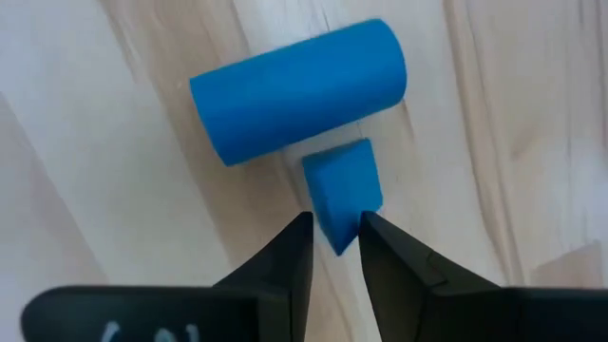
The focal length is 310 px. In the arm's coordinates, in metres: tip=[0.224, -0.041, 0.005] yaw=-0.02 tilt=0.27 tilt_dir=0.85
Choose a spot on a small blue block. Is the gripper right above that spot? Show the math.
Small blue block: at (343, 193)
Where the gripper would land: (337, 226)
Gap right in the image ≈ 0.002 m
Gap up in the image ≈ 0.012 m
Image right, in the arm's axes = (cos(yaw), sin(yaw)) = (cos(-0.02), sin(-0.02)) = (1.000, -0.020)
Image up, in the arm's axes = (-sin(yaw), cos(yaw)) = (0.020, 1.000)
Move = gap right × image right + gap up × image up = 0.002 × (1.000, -0.020) + 0.012 × (0.020, 1.000) = (0.002, 0.012) m
Target = tip + move = (0.224, -0.041) + (0.002, 0.012) = (0.226, -0.029) m
Length of the move = √(0.002² + 0.012²) = 0.012 m
Lined up (within 0.02 m)? 0.012 < 0.02, so yes
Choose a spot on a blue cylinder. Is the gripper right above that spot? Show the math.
Blue cylinder: at (298, 92)
Where the gripper would land: (337, 226)
Gap right in the image ≈ -0.016 m
Gap up in the image ≈ 0.044 m
Image right, in the arm's axes = (cos(yaw), sin(yaw)) = (cos(-0.02), sin(-0.02)) = (1.000, -0.020)
Image up, in the arm's axes = (-sin(yaw), cos(yaw)) = (0.020, 1.000)
Move = gap right × image right + gap up × image up = -0.016 × (1.000, -0.020) + 0.044 × (0.020, 1.000) = (-0.015, 0.044) m
Target = tip + move = (0.224, -0.041) + (-0.015, 0.044) = (0.209, 0.003) m
Length of the move = √((-0.015)² + 0.044²) = 0.046 m
Lined up (within 0.02 m)? 0.046 ≥ 0.02, so no
